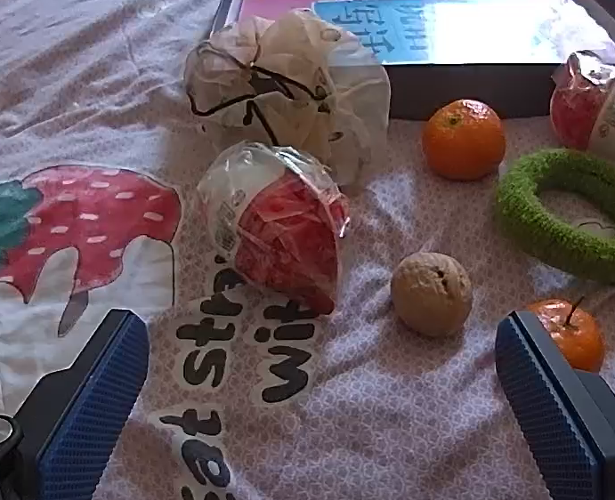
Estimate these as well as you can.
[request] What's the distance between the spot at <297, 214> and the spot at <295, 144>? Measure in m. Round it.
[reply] ~0.05 metres
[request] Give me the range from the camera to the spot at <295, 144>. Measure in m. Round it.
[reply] ~0.23 metres
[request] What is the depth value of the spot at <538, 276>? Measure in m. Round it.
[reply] ~0.22 metres
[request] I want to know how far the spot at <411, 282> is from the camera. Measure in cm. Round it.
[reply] ~20 centimetres
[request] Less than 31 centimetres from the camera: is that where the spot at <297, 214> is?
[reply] yes
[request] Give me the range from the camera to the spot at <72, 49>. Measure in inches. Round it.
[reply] ~14 inches
